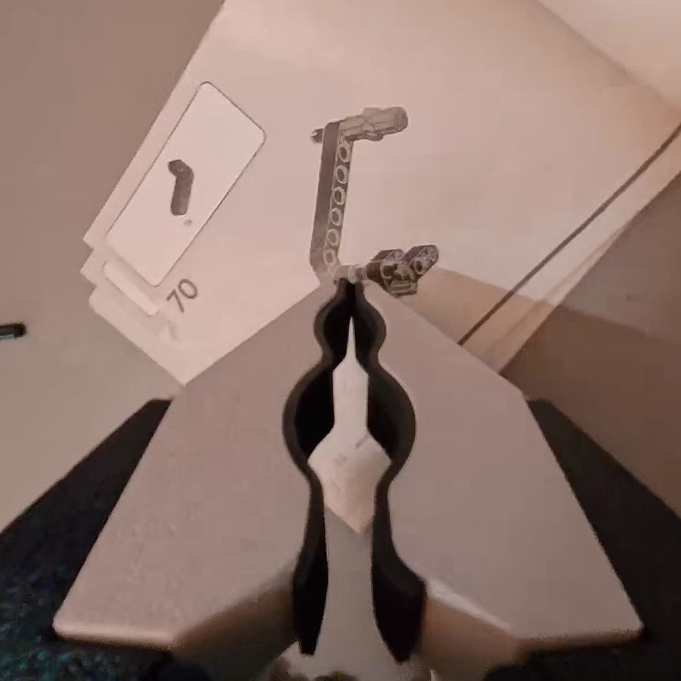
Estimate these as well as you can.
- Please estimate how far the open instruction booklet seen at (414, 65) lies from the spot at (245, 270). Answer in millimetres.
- about 70mm
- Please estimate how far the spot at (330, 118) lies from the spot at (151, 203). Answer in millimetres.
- about 56mm
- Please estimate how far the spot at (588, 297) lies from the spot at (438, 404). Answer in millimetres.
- about 80mm
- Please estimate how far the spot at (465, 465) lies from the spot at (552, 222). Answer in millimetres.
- about 93mm
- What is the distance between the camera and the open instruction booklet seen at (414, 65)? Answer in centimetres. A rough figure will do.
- about 16cm
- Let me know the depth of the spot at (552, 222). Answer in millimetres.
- about 156mm
